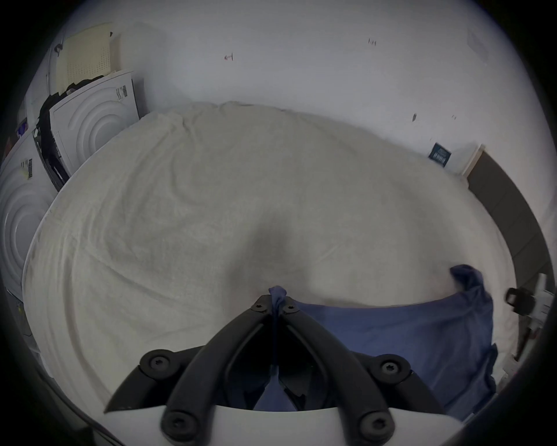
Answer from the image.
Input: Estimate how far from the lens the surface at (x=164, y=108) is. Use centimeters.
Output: I'd say 70.9 cm.
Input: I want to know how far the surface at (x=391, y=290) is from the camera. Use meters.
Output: I'd say 0.180 m.
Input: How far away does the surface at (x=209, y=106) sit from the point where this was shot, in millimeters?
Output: Maybe 593 mm.
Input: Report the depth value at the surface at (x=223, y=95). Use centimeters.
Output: 67.0 cm, roughly.
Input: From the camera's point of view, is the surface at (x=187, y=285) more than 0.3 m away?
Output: no
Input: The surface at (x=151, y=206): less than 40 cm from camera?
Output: yes
